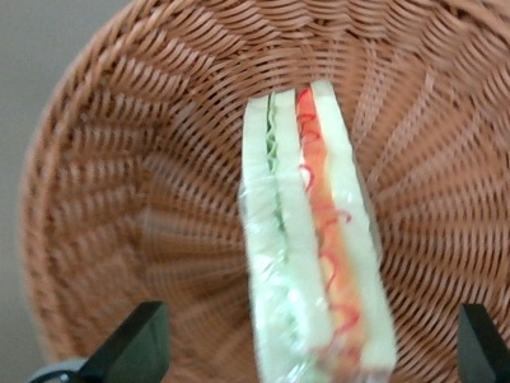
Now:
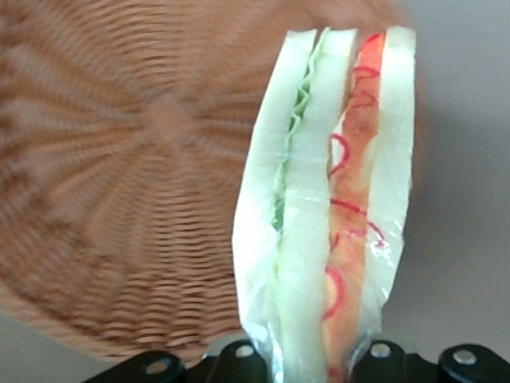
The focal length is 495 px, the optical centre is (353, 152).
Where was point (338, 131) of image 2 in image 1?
moved
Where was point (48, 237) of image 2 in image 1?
hidden
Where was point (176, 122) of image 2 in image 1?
hidden
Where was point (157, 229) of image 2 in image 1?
hidden
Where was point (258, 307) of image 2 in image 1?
moved
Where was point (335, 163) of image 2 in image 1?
moved
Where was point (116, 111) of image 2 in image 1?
hidden
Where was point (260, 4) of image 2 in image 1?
[457, 151]
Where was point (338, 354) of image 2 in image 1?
moved
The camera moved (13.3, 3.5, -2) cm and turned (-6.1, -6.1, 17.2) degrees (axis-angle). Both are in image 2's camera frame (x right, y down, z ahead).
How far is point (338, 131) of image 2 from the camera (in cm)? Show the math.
Same point in image 1: it moved, so can't triangulate
Depth by eye ≈ 13.7 cm
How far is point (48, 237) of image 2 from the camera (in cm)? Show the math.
Same point in image 1: hidden, so can't triangulate
Depth by eye ≈ 31.7 cm
